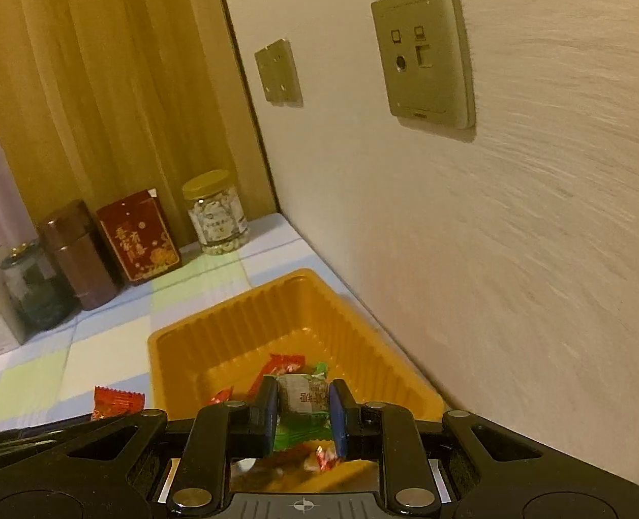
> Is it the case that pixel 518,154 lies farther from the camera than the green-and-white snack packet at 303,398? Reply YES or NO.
YES
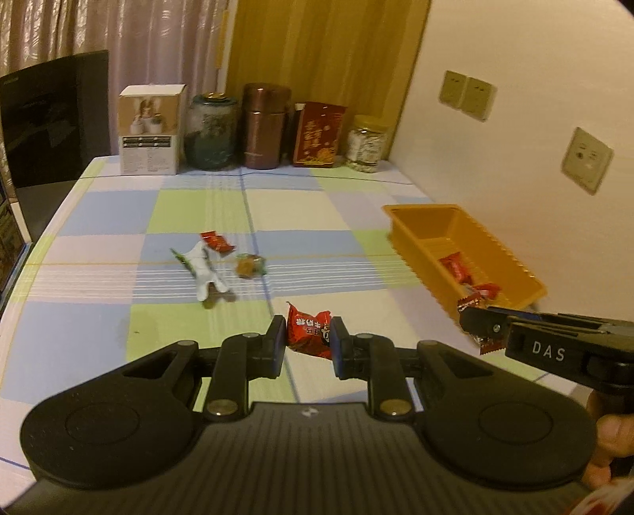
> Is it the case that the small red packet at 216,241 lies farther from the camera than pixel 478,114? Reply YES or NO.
NO
